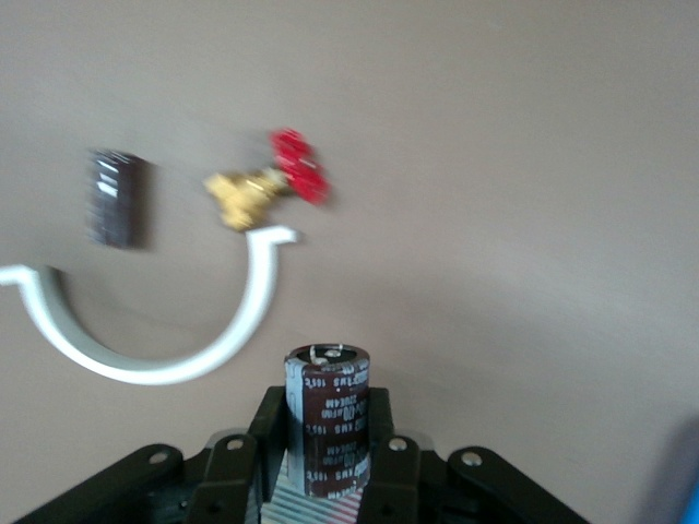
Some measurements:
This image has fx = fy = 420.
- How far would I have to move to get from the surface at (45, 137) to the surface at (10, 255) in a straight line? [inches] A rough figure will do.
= 3
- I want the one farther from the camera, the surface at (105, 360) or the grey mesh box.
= not in view
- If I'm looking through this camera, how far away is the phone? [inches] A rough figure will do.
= phone not visible
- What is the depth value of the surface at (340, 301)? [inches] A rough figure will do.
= 12
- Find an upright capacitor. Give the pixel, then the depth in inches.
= (328, 421), 6 inches
